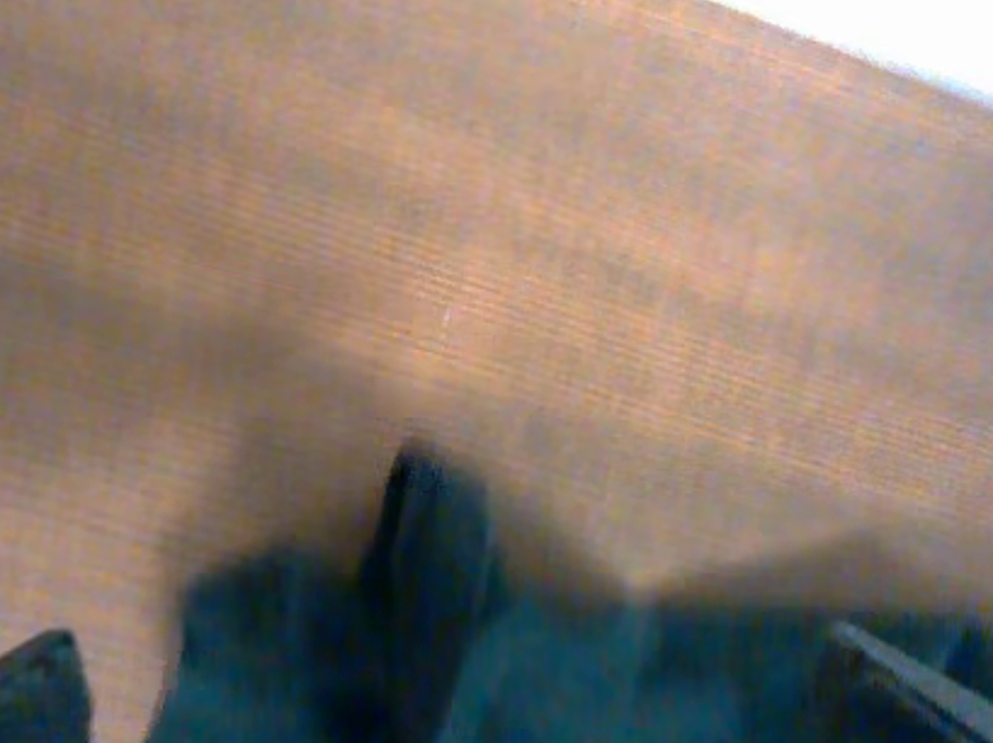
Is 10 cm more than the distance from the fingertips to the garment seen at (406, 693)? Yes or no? yes
